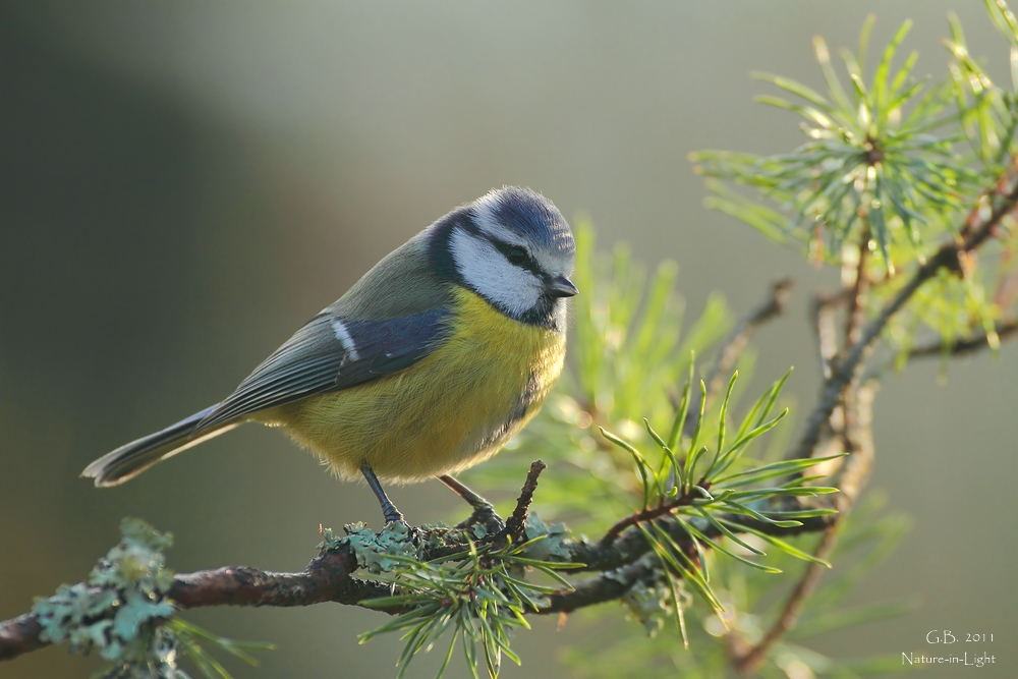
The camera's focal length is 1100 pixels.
[request] The length of the blue tit at <411, 354> is what?
A) 0.03 m B) 0.06 m C) 0.10 m D) 0.19 m
[reply] C
[request] Tell me if the blue tit at <411, 354> would slide into a 0.03 m opening without touching the sides.
A) Yes B) No
[reply] B
